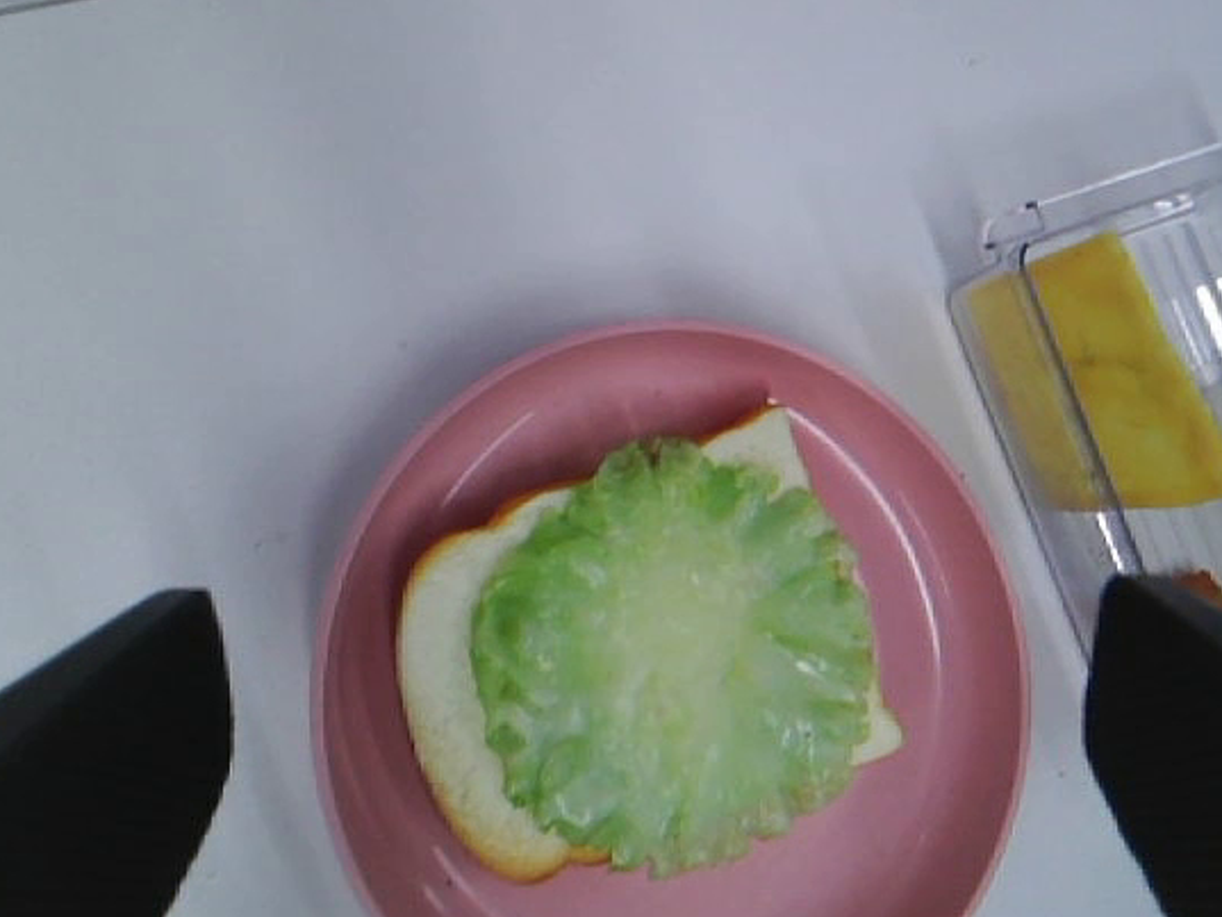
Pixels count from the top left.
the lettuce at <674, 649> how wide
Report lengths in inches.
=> 4.5 inches or so.
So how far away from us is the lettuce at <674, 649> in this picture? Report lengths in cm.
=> Roughly 31.3 centimeters from the viewpoint.
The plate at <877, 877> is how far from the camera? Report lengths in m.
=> Roughly 0.340 meters from the viewpoint.
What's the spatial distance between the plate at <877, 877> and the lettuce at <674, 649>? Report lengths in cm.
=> Close to 10.0 centimeters.
